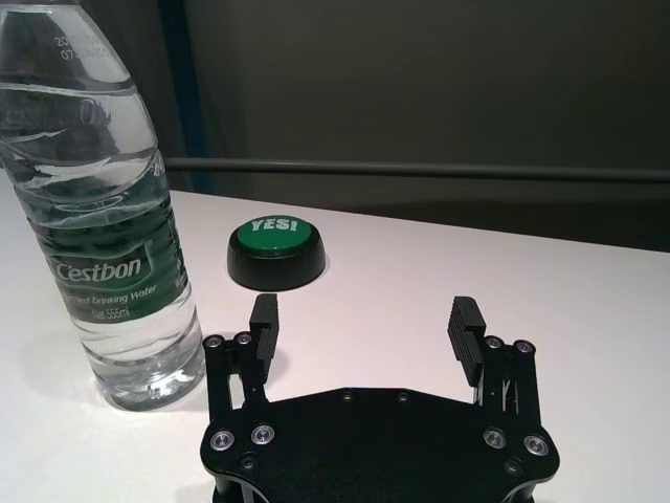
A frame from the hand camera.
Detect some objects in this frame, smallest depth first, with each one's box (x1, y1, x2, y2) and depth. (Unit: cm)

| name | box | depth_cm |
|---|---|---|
| clear plastic water bottle | [0, 0, 204, 410] | 16.6 |
| green push button | [237, 215, 312, 257] | 34.8 |

